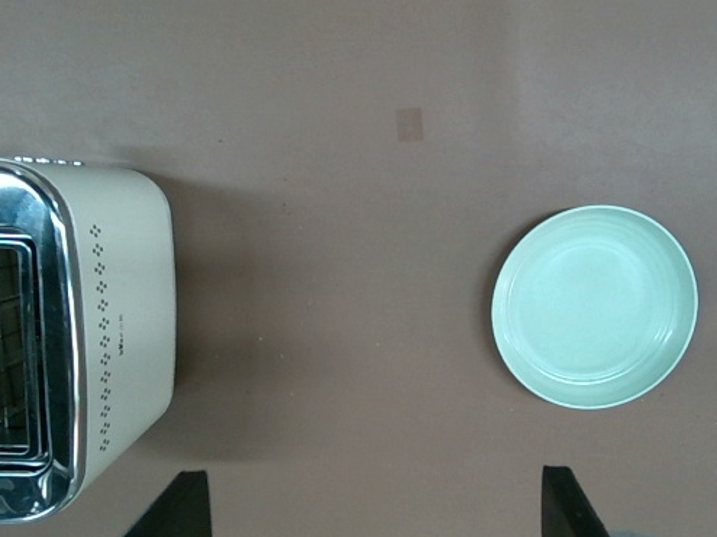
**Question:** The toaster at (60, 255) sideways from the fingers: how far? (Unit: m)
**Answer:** 0.215 m to the left, more or less.

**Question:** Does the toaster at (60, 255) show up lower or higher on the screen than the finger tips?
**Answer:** In the picture, the toaster at (60, 255) appears higher than the finger tips.

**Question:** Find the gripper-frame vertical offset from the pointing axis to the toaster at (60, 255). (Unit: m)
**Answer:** It's 0.054 m up.

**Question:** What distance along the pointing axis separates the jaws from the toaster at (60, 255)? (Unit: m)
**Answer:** Approximately 0.195 m.

